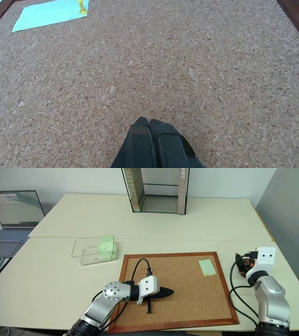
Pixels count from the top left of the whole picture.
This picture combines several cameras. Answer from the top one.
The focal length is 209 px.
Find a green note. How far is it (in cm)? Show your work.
Pixel: (49, 15)
Edge pixels: (17, 20), (79, 6)
Apparent size = √((79 − 17)² + (20 − 6)²) = 64 px
Real size ≈ 6.7 cm
Distance = focal length × real size ÷ apparent size = 209 × 6.7 ÷ 64 = 21.9 cm
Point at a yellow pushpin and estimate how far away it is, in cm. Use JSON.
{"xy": [83, 11], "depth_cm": 19.8}
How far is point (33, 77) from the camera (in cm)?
15.0
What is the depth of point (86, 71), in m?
0.144
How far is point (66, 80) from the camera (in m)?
0.141
